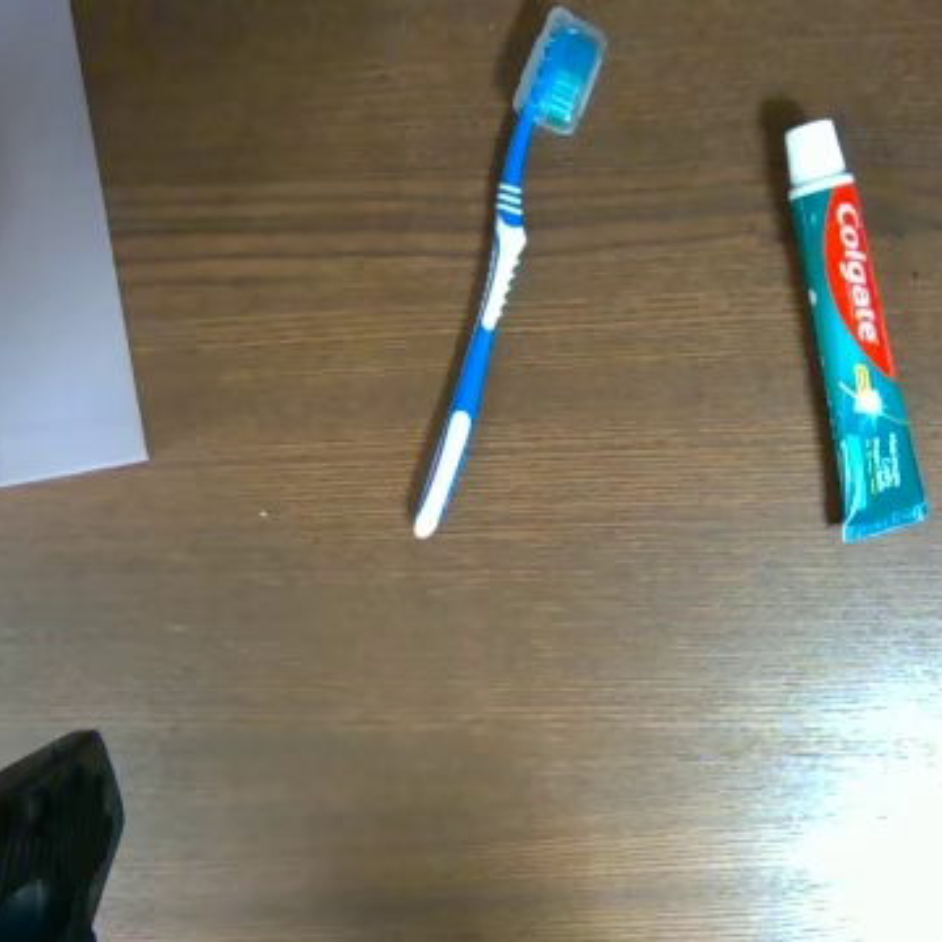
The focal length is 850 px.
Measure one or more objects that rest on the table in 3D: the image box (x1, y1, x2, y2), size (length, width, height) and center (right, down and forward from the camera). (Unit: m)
- blue white toothbrush: [413, 8, 604, 539], [0.187, 0.023, 0.016], [0.009, -0.069, 0.306] m
- toothpaste tube: [785, 120, 929, 542], [0.144, 0.029, 0.022], [0.133, -0.048, 0.292] m

